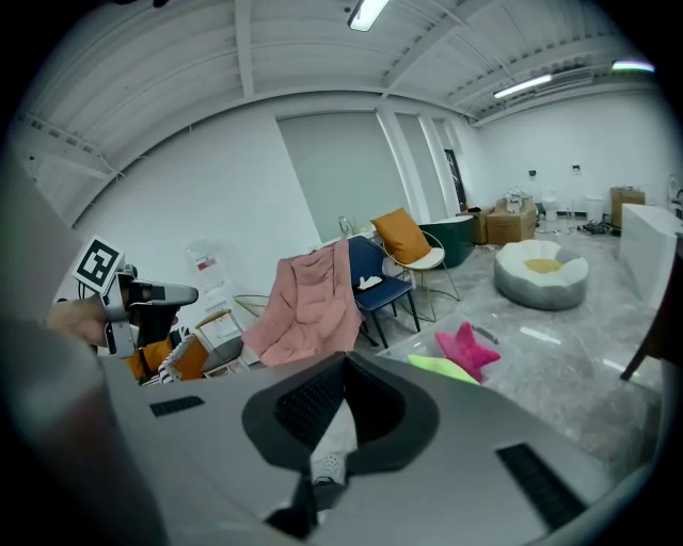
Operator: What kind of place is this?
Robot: It is a large indoor room with white walls and a shiny grey floor.
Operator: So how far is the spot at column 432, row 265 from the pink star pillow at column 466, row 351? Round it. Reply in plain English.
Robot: Close to 0.7 meters.
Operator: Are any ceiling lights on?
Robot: Yes, some ceiling lights are lit.
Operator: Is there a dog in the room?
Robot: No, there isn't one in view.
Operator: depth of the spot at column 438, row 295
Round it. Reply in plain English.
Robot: It's 1.5 meters away.
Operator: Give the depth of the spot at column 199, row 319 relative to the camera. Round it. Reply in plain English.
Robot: The spot at column 199, row 319 sits about 1.2 meters away.
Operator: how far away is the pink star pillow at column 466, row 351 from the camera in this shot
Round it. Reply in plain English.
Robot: 0.6 meters or so.
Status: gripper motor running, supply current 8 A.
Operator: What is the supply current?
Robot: The supply current is 8 A.
